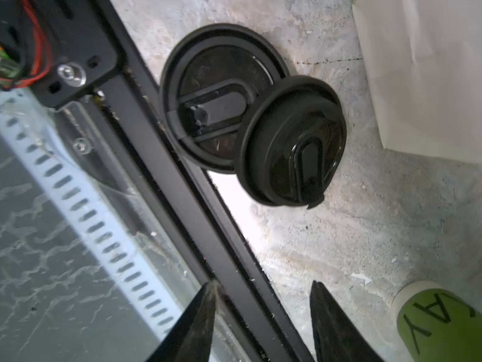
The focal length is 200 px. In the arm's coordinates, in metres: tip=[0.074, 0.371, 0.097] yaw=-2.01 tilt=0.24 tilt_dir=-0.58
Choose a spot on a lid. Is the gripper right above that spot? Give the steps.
Lid: at (224, 63)
Where the gripper would land: (256, 211)
Gap right in the image ≈ -0.021 m
Gap up in the image ≈ 0.106 m
Image right, in the arm's axes = (cos(yaw), sin(yaw)) = (cos(-2.01), sin(-2.01)) = (-0.425, -0.905)
Image up, in the arm's axes = (-sin(yaw), cos(yaw)) = (0.905, -0.425)
Move = gap right × image right + gap up × image up = -0.021 × (-0.425, -0.905) + 0.106 × (0.905, -0.425) = (0.105, -0.026) m
New position = tip + move = (0.074, 0.371) + (0.105, -0.026) = (0.179, 0.345) m
Length of the move = √(0.105² + (-0.026)²) = 0.108 m
Lined up (within 0.02 m)? 0.108 ≥ 0.02, so no
